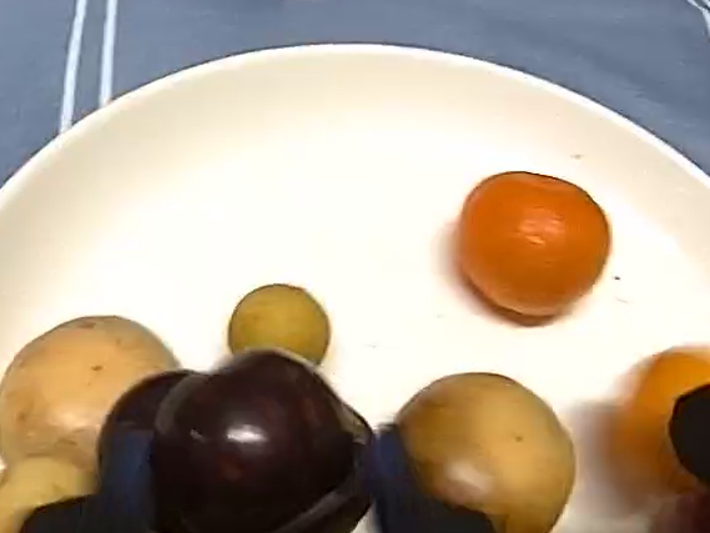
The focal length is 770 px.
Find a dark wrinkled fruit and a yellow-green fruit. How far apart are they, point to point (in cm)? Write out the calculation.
Dark wrinkled fruit: at (256, 449), depth ≈ 10.5 cm
Yellow-green fruit: at (277, 315), depth ≈ 17.9 cm
Gap in the image plane ≈ 1.4 cm
Depth gap = 17.9 - 10.5 = 7.4 cm
Straight-line distance = √(gap in the image plane² + depth gap²) = √(1.4² + 7.4²) = 7.5 cm
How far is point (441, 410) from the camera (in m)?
0.160
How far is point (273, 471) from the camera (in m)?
0.105
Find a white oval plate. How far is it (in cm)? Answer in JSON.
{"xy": [326, 169], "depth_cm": 23.5}
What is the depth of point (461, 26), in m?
0.314
